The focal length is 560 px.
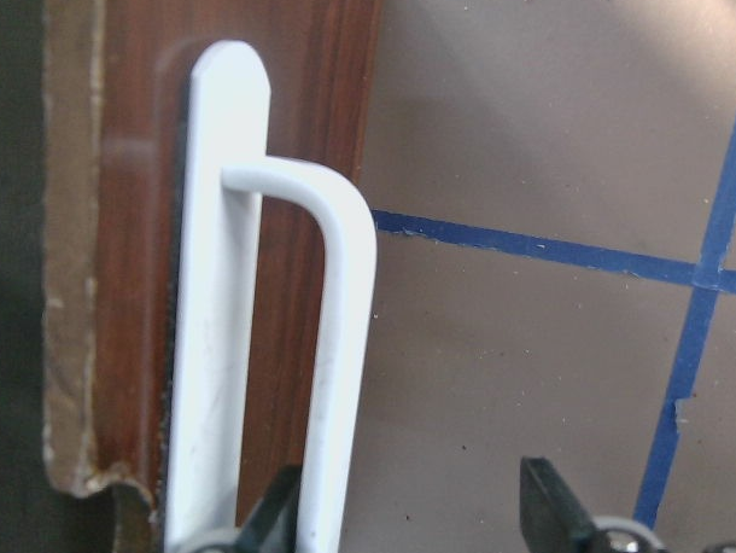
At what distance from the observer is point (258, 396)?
0.17 metres

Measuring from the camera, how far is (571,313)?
0.825 feet

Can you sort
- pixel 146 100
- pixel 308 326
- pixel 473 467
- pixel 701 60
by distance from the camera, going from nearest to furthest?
1. pixel 146 100
2. pixel 308 326
3. pixel 701 60
4. pixel 473 467

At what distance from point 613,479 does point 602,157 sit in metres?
0.15

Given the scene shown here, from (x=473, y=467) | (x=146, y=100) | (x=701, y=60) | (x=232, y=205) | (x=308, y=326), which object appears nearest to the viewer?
(x=146, y=100)

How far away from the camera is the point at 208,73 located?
11.5cm

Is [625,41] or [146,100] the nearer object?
[146,100]

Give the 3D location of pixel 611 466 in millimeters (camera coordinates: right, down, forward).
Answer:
(112, 87, 255)

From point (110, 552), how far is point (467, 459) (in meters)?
0.18

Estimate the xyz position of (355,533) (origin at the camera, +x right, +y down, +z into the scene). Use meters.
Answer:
(-0.007, 0.139, 0.301)

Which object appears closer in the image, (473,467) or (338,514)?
(338,514)

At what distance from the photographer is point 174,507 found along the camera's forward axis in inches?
5.19

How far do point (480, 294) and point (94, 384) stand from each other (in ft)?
0.61

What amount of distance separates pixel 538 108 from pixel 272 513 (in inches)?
7.79

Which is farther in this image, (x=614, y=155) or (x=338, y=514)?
(x=614, y=155)

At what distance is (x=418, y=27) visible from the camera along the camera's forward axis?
0.834ft

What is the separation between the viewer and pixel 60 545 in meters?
0.14

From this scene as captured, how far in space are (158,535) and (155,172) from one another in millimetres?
85

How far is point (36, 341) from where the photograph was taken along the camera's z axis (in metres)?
0.12

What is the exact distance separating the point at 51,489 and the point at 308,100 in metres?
0.13

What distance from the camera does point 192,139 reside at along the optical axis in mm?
118

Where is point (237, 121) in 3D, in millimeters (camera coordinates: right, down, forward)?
(-29, -34, 124)

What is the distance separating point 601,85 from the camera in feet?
0.77
